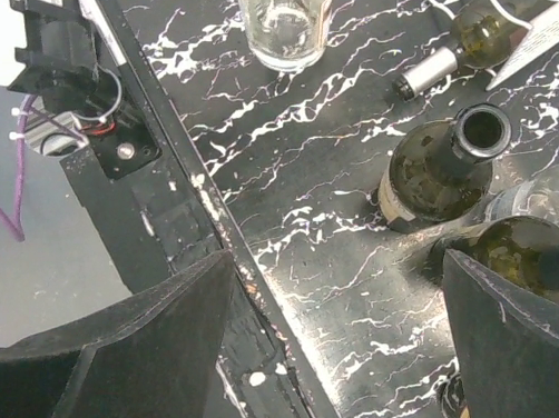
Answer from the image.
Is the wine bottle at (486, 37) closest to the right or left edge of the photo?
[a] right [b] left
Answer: a
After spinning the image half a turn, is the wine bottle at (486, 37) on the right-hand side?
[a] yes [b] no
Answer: b
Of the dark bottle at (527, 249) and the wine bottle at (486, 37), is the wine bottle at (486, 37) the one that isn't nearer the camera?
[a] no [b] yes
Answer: b
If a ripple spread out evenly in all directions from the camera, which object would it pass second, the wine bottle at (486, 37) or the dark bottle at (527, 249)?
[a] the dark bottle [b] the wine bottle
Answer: b
